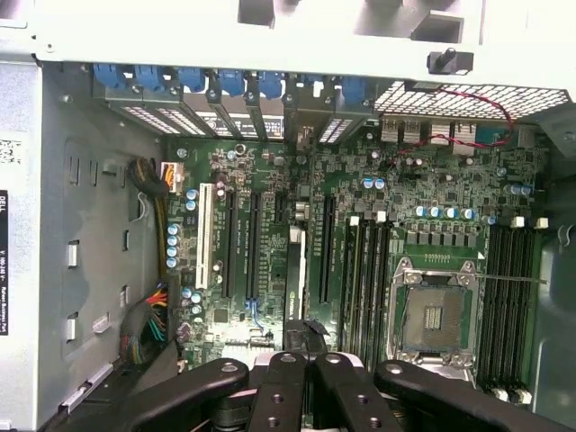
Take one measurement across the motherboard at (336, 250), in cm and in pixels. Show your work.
True size ≈ 31.1 cm
Opposite edges: (167, 243), (533, 259)
Size in pixels = √((533 - 167)² + (259 - 243)²) = 366 px
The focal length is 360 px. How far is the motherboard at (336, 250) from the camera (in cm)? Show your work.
Distance from the camera = focal length · true size / size in pixels = 360 · 31.1 / 366 = 30.6 cm
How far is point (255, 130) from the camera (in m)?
0.25
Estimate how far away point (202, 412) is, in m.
0.09
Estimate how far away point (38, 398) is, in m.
0.16
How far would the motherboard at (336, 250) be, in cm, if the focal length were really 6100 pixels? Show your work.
Distance from the camera = focal length · true size / size in pixels = 6100 · 31.1 / 366 = 518.3 cm
